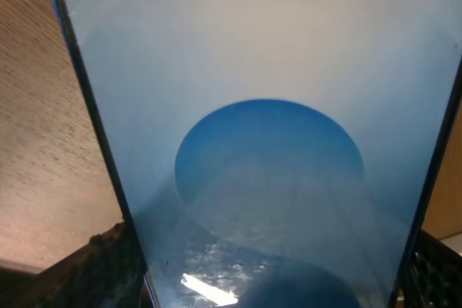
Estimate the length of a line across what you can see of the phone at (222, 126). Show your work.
Actual span ~ 7.5 cm
Opposite edges: (94, 126), (450, 126)
Span in the image = 450 - 94 = 356 px
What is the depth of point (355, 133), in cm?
6.7
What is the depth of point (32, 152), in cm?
19.8
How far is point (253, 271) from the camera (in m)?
0.090
